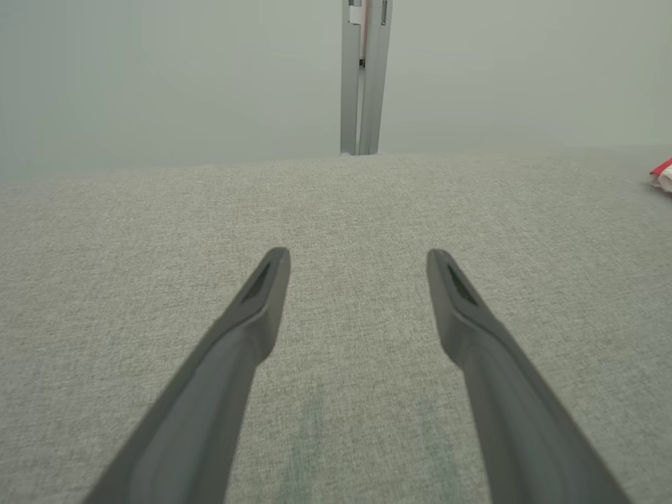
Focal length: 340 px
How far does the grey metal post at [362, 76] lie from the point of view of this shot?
60.5 cm

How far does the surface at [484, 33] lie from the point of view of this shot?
58.0 cm

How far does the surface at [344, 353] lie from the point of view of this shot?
16.9 cm

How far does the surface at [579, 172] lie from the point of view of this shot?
34.3 cm

